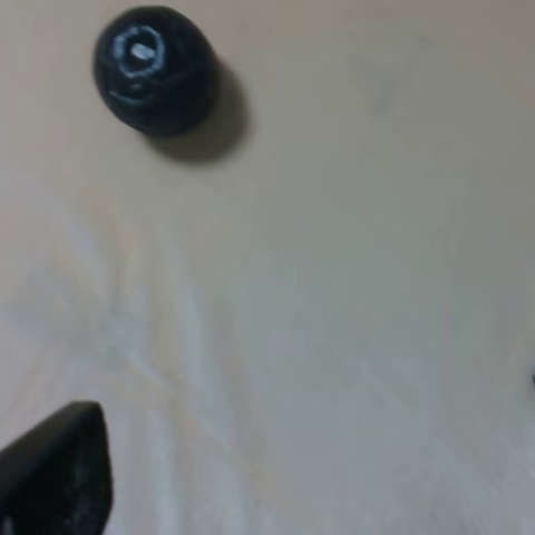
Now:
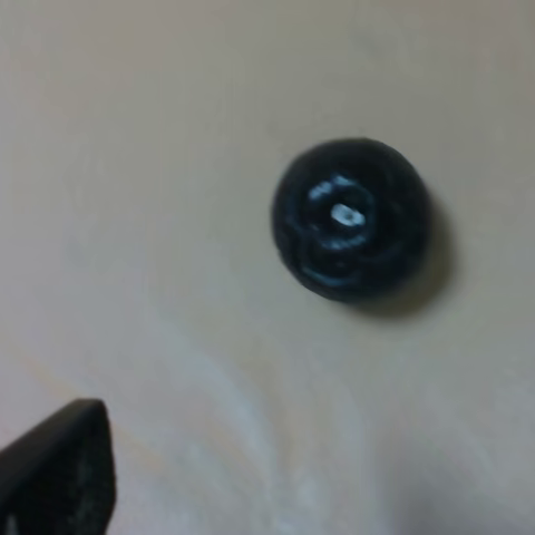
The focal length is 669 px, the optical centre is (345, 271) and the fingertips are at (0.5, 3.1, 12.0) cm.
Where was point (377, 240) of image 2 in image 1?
[165, 68]
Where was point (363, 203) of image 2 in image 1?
[153, 41]
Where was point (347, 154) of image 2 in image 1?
[144, 13]
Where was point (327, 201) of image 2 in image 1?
[127, 41]
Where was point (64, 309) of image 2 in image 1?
out of view
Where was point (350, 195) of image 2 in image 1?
[144, 36]
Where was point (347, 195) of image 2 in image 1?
[142, 36]
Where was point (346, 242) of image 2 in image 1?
[142, 70]
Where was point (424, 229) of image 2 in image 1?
[204, 66]
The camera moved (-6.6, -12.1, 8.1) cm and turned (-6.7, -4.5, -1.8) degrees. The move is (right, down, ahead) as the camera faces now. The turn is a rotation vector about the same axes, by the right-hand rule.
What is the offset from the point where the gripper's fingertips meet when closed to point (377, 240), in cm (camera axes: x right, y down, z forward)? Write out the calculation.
Match in image 1: (165, 68)
Lens distortion: small
Corrected for the turn = (165, 68) rotated by (6.7, 4.5, 1.8) degrees = (222, -21)
Shift in y = -21 − 240 = -261 px
Pixels from centre = -21 − 271 = -292 px
Depth = (focal length × move down − pixels from centre × move ahead) ÷ shift = (669 × (-12.1) − (-292) × 8.1) ÷ (-261) = (-8094.9 − (-2365.2)) ÷ (-261) = -5729.7 ÷ (-261) = 22.0 cm
Right of the camera = (x − centre x) × depth ÷ focal length = (377 − 345) × 22.0 ÷ 669 = 1.1 cm
Down from the camera = (y − centre y) × depth ÷ focal length = (240 − 271) × 22.0 ÷ 669 = -1.0 cm
From the fingertips = (right, down, depth) − fingertips = (1.1, -1.0, 22.0) − (0.5, 3.1, 12.0) = (0.6, -4.1, 10.0) cm
If I closed now, would that point be between the fingertips? no
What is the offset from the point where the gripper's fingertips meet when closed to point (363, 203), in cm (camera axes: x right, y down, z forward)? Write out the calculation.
Match in image 1: (153, 41)
Lens distortion: small
Corrected for the turn = (153, 41) rotated by (6.7, 4.5, 1.8) degrees = (210, -50)
Shift in y = -50 − 203 = -253 px
Pixels from centre = -50 − 271 = -321 px
Depth = (focal length × move down − pixels from centre × move ahead) ÷ shift = (669 × (-12.1) − (-321) × 8.1) ÷ (-253) = (-8094.9 − (-2600.1)) ÷ (-253) = -5494.8 ÷ (-253) = 21.7 cm
Right of the camera = (x − centre x) × depth ÷ focal length = (363 − 345) × 21.7 ÷ 669 = 0.6 cm
Down from the camera = (y − centre y) × depth ÷ focal length = (203 − 271) × 21.7 ÷ 669 = -2.2 cm
From the fingertips = (right, down, depth) − fingertips = (0.6, -2.2, 21.7) − (0.5, 3.1, 12.0) = (0.1, -5.3, 9.7) cm
If I closed now, would that point be between the fingertips? no
